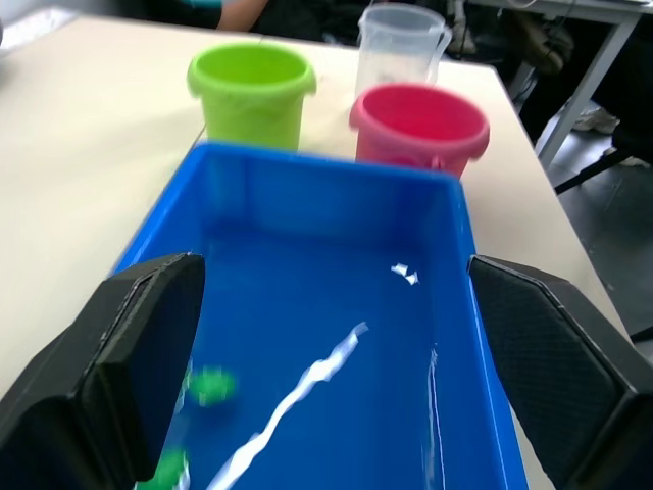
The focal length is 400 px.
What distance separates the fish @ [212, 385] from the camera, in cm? 21.5 centimetres
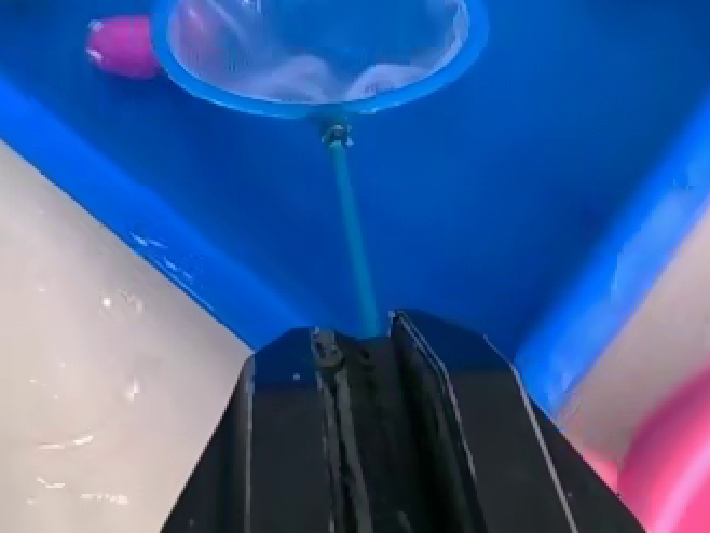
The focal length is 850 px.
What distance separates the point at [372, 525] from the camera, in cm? 6.5 centimetres
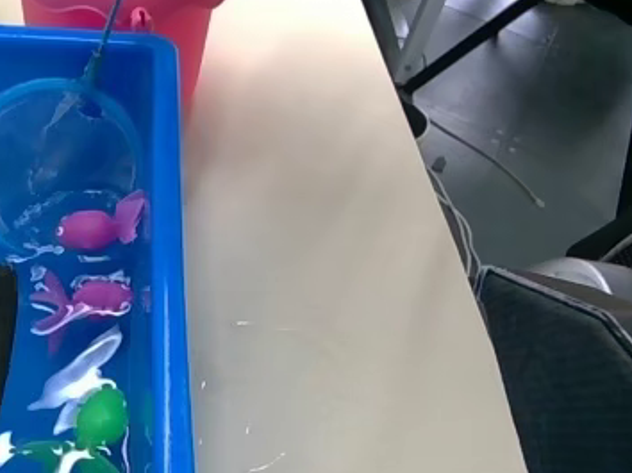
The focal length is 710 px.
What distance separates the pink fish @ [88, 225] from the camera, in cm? 26.9 centimetres
